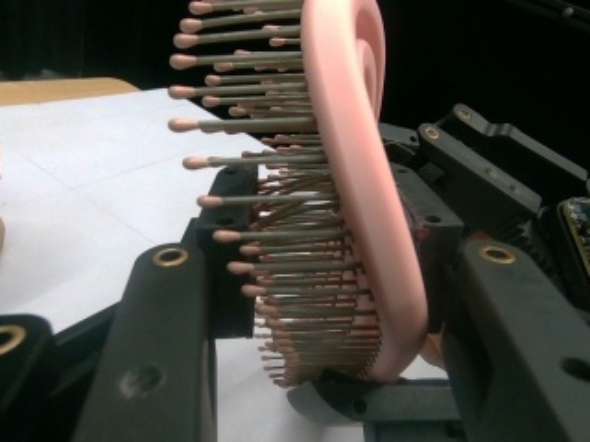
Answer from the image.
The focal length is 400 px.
- distance from camera to the brush located at (353,185), in mm?
- The depth of the brush located at (353,185) is 70 mm.
- I'm wondering how far the point at (212,174) is from the brush located at (353,185). Measure in mm.
- distance from the brush located at (353,185) to the point at (212,174) is roughly 384 mm
- Please compare the point at (417,23) and the point at (152,288) and say which is nearer to the camera.
- The nearer to the camera, of the point at (417,23) and the point at (152,288), is the point at (152,288).
- Which is farther out, the point at (506,140) or the point at (83,155)?
- Of the point at (506,140) and the point at (83,155), the more distant from the viewpoint is the point at (83,155).
- What's the camera depth reading for the point at (212,174), in mm?
- The estimated depth of the point at (212,174) from the camera is 438 mm.
- distance camera the point at (83,131)
Measure in mm.
- The point at (83,131) sits 414 mm from the camera.
- Checking: how far is the point at (227,255) from my camera right now, in mm?
- Seen from the camera, the point at (227,255) lies at a depth of 85 mm.
